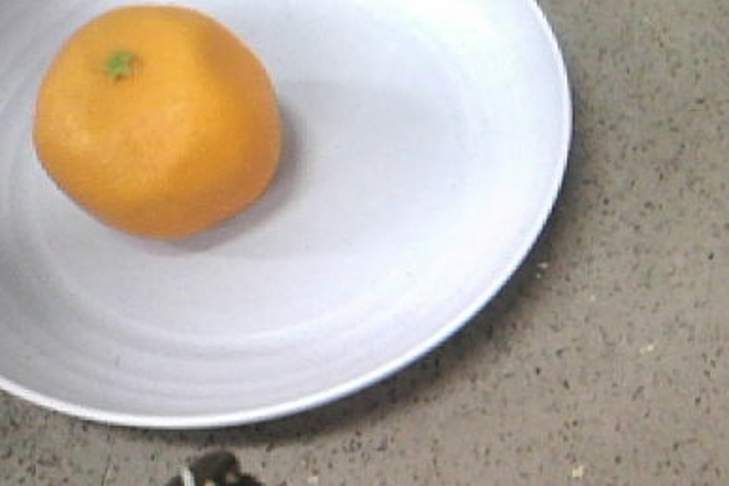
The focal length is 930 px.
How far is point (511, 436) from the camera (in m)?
0.287
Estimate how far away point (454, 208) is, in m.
0.322
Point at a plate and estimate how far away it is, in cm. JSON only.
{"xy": [413, 59], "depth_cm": 35.5}
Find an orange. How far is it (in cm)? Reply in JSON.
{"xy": [157, 119], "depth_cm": 27.2}
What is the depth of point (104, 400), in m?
0.269
